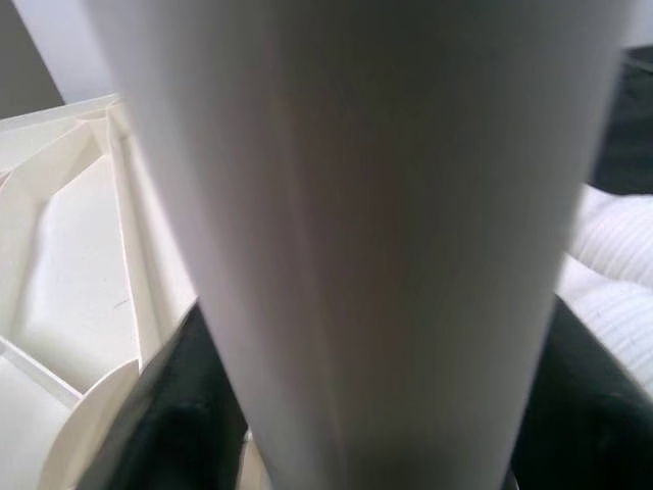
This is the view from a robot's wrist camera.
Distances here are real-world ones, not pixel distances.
Input: What's the distance between point 402,223 and point 560,41? Roughly is fine.
Output: 0.03 m
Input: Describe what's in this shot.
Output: A blurry, smooth grey tapered object fills the middle of the view very close to the camera, with an off-white compartmented tray on the left, white ribbed material on the right and dark blurry shapes at the lower sides.
Input: If you stretched a string from point 221,281 straight to the point near 378,203, how long would it be? Roughly is fine.
Output: 0.03 m
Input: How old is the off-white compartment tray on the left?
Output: Can't tell from the photo
Input: Point 560,41 closer than 0.09 m to the lens?
Output: yes
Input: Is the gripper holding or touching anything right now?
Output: Looks like a smooth grey tapered object, though contact isn't clear
